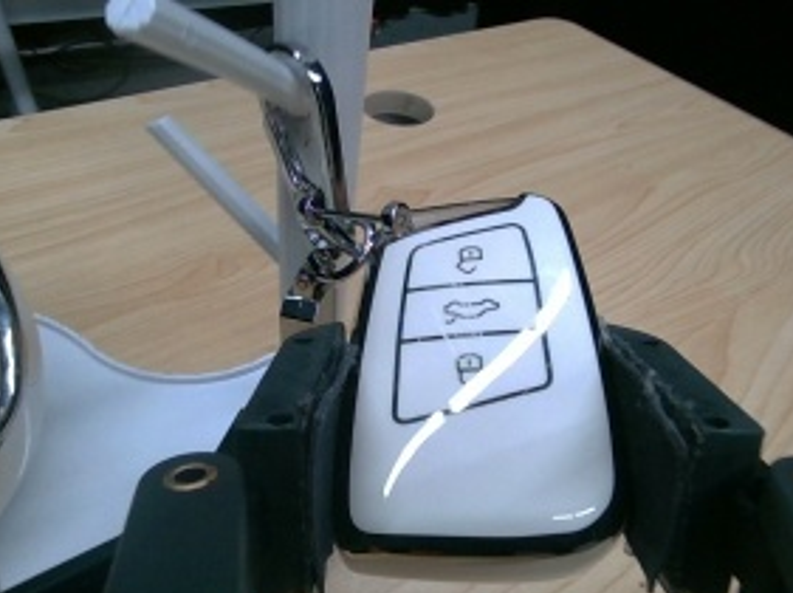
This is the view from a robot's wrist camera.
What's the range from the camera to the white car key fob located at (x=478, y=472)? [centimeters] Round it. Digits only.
8
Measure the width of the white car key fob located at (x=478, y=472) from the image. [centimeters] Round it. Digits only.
4
